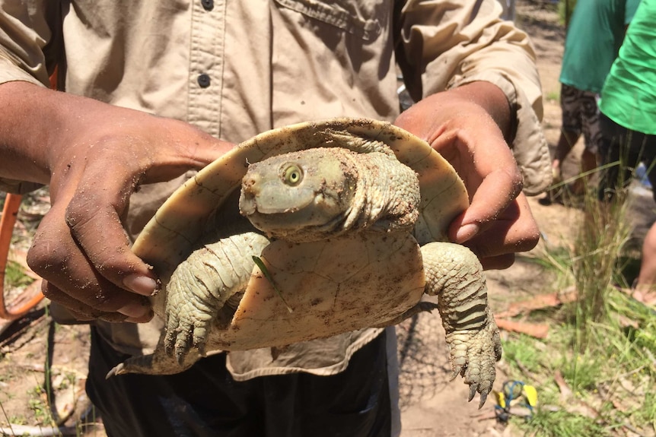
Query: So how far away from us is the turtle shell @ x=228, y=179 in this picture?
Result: 470 mm
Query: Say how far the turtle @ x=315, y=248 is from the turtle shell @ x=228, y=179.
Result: 64 mm
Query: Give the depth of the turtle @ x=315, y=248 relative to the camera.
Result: 474 mm
